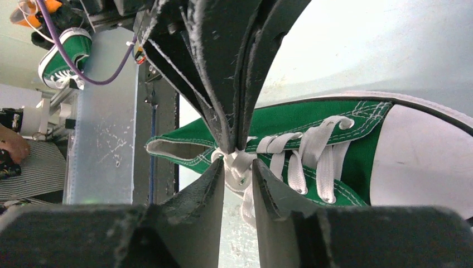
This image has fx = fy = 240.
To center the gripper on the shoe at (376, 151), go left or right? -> Right.
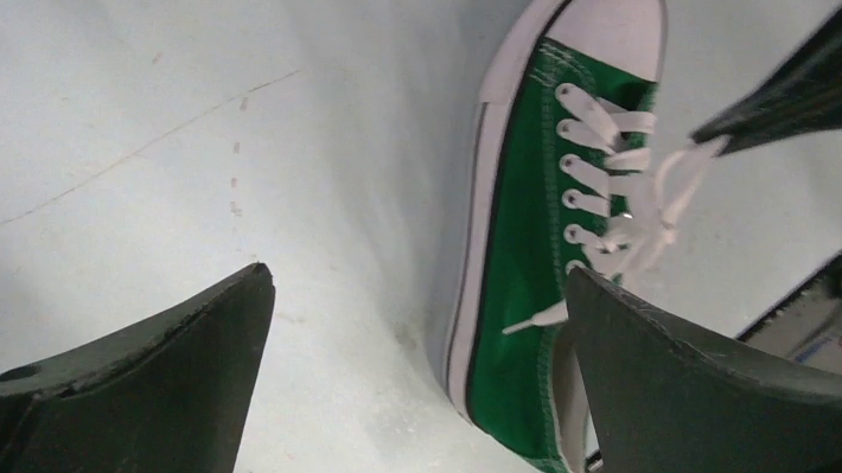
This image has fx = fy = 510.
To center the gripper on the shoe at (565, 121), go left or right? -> Right.
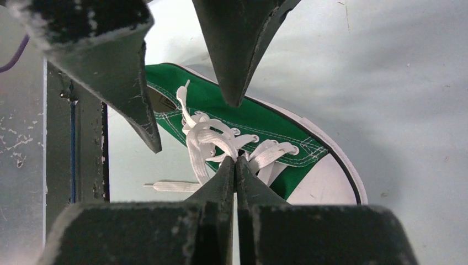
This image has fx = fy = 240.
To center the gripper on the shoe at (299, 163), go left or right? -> Right.
